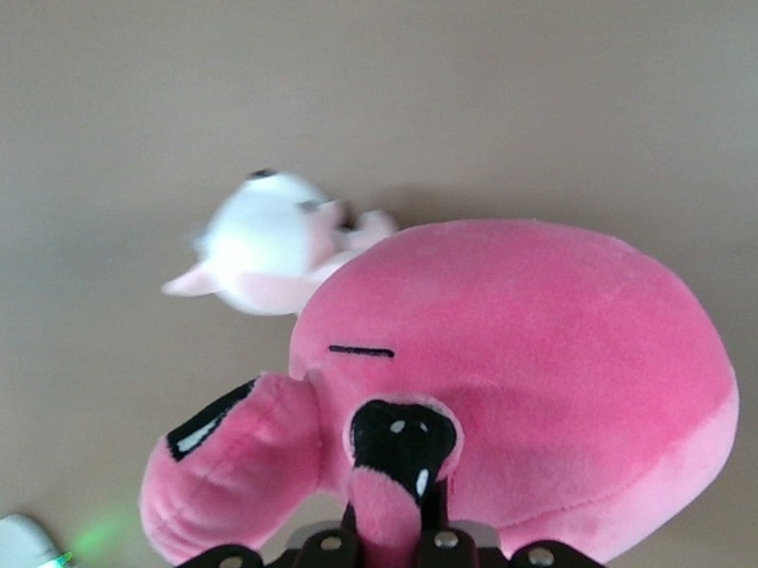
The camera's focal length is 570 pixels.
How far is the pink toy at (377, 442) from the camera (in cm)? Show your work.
Physical span ≈ 20.0 cm
Opposite edges: (145, 529), (709, 320)
Span in pixels = sqrt((709 - 145)^2 + (529 - 320)^2) = 601 px
Distance from the camera = focal length * physical span / span in pixels = 570 * 20.0 / 601 = 19.0 cm
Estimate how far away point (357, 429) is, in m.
0.14
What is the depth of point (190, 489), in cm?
15.7
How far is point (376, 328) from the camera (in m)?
0.19
